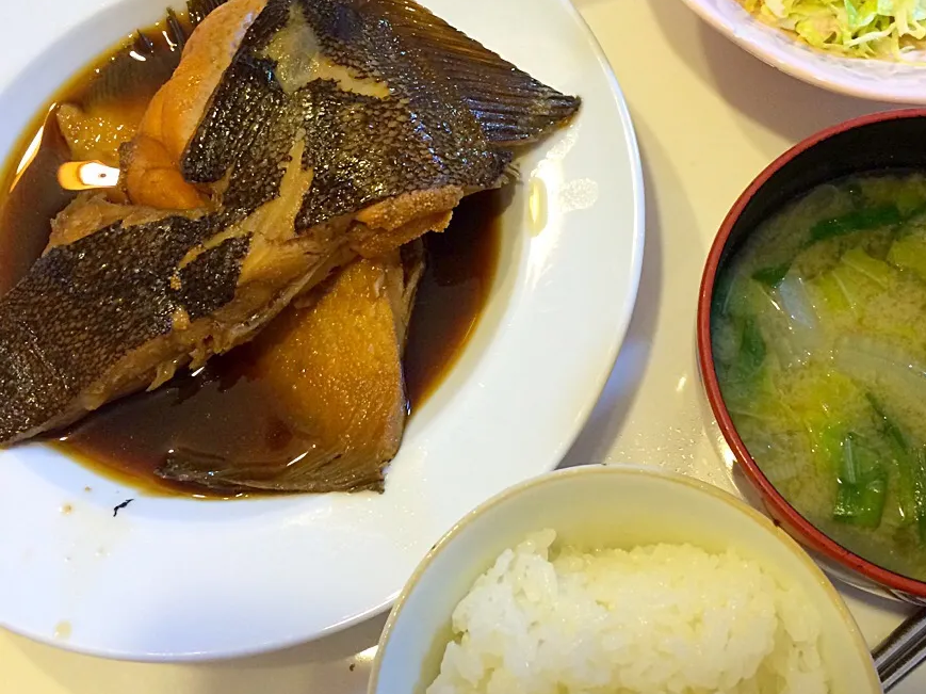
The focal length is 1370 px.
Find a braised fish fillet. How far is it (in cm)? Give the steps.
Position in the image: (320, 389)
Edges: (243, 487), (422, 255)
Size in the image = sqrt((422 - 243)^2 + (487 - 255)^2) = 293 px
True size: about 9.2 cm
Depth = focal length * true size / size in the image = 1370 * 9.2 / 293 = 43.0 cm
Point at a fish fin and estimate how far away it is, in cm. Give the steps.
Position in the image: (272, 483)
Edges: (157, 470), (383, 481)
Size in the image = sqrt((383 - 157)^2 + (481 - 470)^2) = 226 px
True size: about 6.9 cm
Depth = focal length * true size / size in the image = 1370 * 6.9 / 226 = 41.8 cm
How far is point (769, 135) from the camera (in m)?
0.463
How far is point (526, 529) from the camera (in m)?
0.355
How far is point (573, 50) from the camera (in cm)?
43.5
